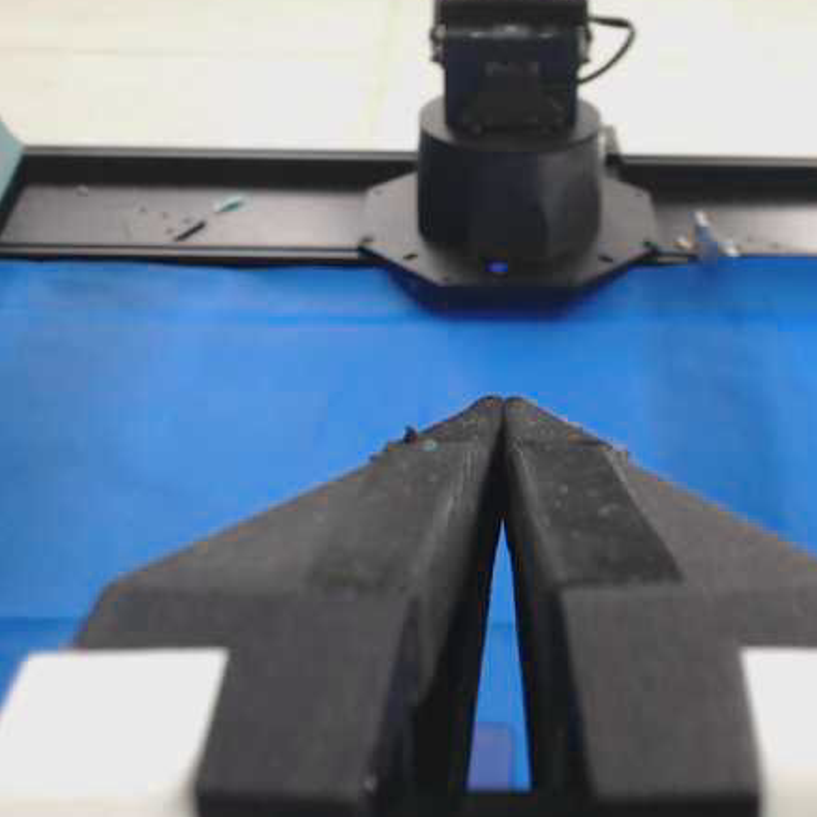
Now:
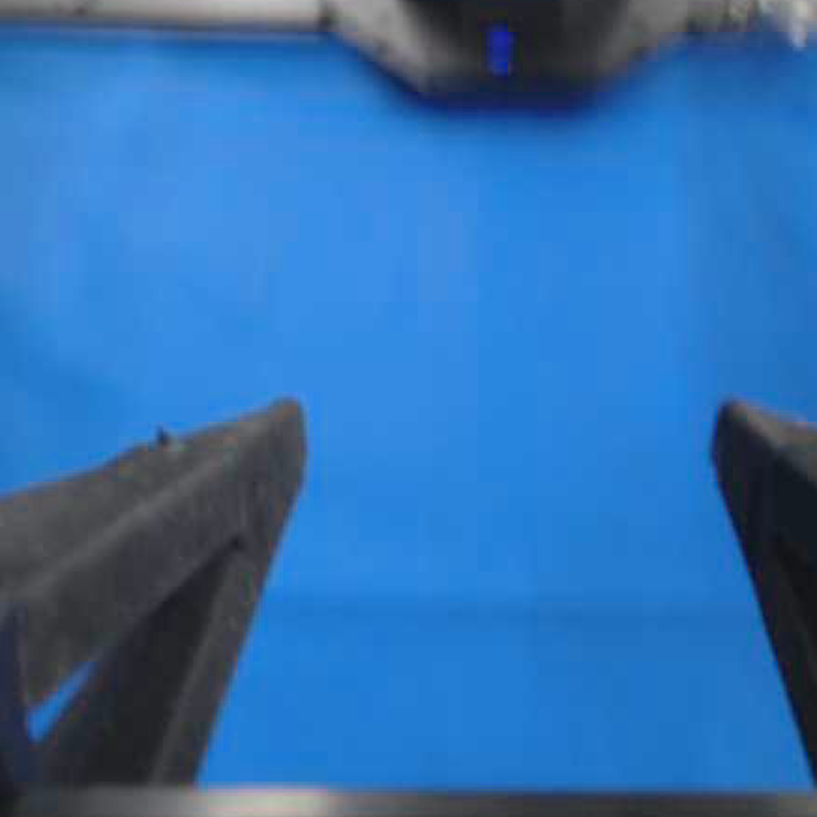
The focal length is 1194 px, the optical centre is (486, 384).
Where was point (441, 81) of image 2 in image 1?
[453, 291]
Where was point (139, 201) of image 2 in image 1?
[215, 369]
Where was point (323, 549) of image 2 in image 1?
hidden
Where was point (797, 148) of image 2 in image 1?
[735, 336]
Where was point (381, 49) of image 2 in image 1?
[406, 273]
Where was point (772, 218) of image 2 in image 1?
[717, 378]
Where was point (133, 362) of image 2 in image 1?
[208, 466]
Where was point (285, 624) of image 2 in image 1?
hidden
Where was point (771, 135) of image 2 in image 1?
[714, 328]
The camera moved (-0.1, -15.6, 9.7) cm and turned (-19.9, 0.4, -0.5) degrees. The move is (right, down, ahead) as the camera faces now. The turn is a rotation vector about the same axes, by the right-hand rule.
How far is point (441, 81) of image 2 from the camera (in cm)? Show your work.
In image 1: (453, 291)
Lens distortion: small
Corrected for the turn = (453, 291) rotated by (19.9, -0.4, 0.5) degrees = (444, -157)
Shift in y = -157 - 81 = -238 px
Pixels from centre = -157 - 384 = -541 px
Depth = (focal length × move down - pixels from centre × move ahead) / shift = (1194 × (-15.6) - (-541) × 9.7) / (-238) = (-18626.4 - (-5247.7)) / (-238) = -13378.7 / (-238) = 56.2 cm
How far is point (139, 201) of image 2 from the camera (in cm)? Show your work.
In image 1: (215, 369)
Lens distortion: small
Corrected for the turn = (215, 369) rotated by (19.9, -0.4, 0.5) degrees = (189, -68)
Shift in y = -68 - 201 = -269 px
Pixels from centre = -68 - 384 = -452 px
Depth = (focal length × move down - pixels from centre × move ahead) / shift = (1194 × (-15.6) - (-452) × 9.7) / (-269) = (-18626.4 - (-4384.4)) / (-269) = -14242 / (-269) = 52.9 cm
